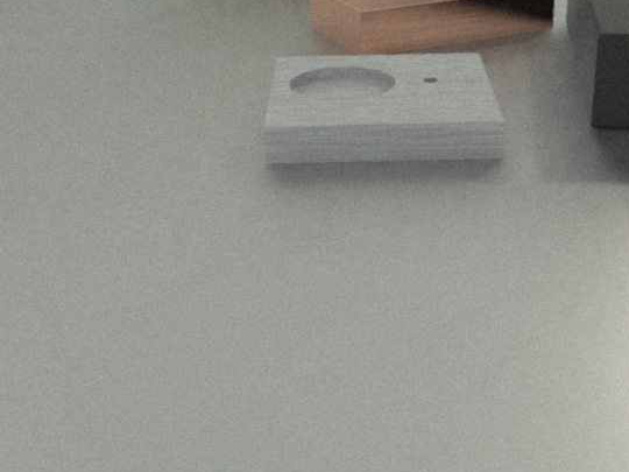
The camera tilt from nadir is 64 deg.
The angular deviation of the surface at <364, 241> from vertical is 90 deg.
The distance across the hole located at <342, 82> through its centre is 1.4 in.
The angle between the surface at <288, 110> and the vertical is 90 deg.
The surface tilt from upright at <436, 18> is 0 deg.
